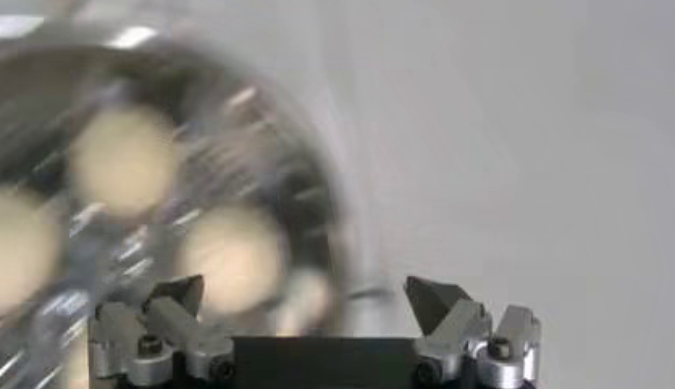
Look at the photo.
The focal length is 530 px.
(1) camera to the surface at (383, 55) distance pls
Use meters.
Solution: About 0.651 meters.
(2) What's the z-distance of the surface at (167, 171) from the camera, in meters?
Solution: 0.370 meters or so.
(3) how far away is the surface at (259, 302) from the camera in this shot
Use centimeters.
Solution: 37.0 centimeters, roughly.
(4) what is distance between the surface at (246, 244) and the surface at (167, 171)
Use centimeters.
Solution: 7.8 centimeters or so.
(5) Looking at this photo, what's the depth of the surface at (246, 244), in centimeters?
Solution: Roughly 36.8 centimeters from the viewpoint.
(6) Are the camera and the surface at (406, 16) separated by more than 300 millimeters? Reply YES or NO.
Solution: YES
